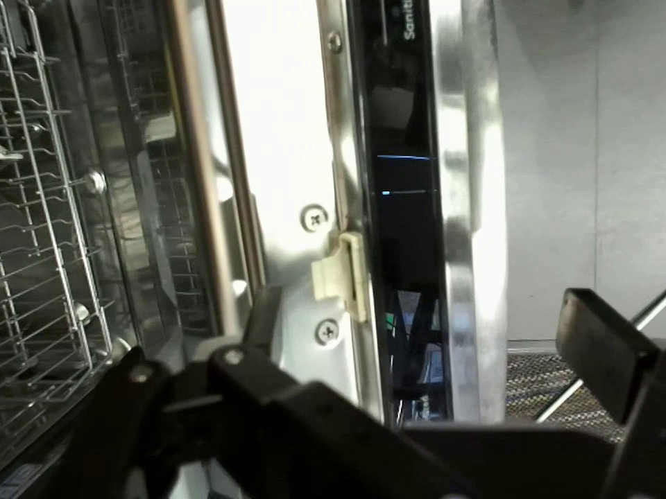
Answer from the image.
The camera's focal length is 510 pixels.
Checking: how far is the point at 617,145 from my camera right now? (in inches)
=> 32.4 inches
I want the one farther from the camera, the point at 390,252 or the point at 189,449.
=> the point at 390,252
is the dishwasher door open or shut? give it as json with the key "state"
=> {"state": "open"}
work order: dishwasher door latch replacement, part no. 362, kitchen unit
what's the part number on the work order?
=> part no. 362
If you measured straight from the point at 257,121 to the latch @ 347,276 with a ruler, what would you get? (in inches)
=> 2.5 inches
What is the distance between the camera and the latch @ 347,276? (in inches)
=> 7.5 inches
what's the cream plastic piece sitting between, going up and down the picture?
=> it's between two screws, one above it and one below it.
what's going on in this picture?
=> a black gripper is held over the top edge of an open dishwasher door, with a wire rack off to the left and a grey floor to the right.
